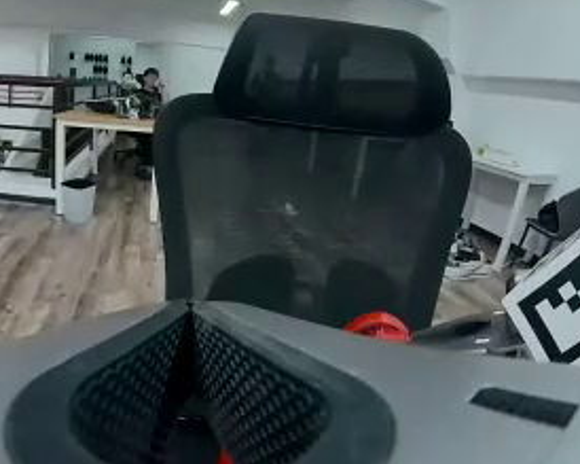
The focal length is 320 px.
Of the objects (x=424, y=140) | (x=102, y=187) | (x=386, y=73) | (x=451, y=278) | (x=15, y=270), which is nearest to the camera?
(x=386, y=73)

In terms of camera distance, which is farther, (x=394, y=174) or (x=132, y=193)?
(x=132, y=193)

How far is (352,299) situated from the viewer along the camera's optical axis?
55.7 centimetres

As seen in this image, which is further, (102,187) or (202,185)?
(102,187)

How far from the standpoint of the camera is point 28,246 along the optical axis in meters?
1.557

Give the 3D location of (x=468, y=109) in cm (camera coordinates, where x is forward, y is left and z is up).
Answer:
(312.9, -191.7, 115.5)

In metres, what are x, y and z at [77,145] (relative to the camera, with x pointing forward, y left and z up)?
(2.687, 2.148, 0.811)

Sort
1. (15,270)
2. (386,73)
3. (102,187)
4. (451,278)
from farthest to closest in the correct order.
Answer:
(102,187) > (451,278) > (15,270) > (386,73)

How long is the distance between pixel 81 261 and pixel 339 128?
1727 mm

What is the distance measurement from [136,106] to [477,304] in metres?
2.665

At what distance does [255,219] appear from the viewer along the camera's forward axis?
19.36 inches

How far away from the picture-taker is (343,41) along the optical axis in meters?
0.434

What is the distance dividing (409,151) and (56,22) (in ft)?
15.233

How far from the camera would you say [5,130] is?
195.8 centimetres

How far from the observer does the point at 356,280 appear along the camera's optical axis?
0.554 meters

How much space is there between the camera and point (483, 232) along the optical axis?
127.16 inches

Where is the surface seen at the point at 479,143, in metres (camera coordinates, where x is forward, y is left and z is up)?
(3.106, -1.949, 0.789)

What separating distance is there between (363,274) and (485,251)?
2815mm

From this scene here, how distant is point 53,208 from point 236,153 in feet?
7.785

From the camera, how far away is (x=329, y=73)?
43.9cm

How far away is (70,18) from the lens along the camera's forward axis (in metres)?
2.853

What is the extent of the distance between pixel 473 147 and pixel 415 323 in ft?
10.614

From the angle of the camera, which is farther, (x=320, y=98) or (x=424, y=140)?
(x=424, y=140)
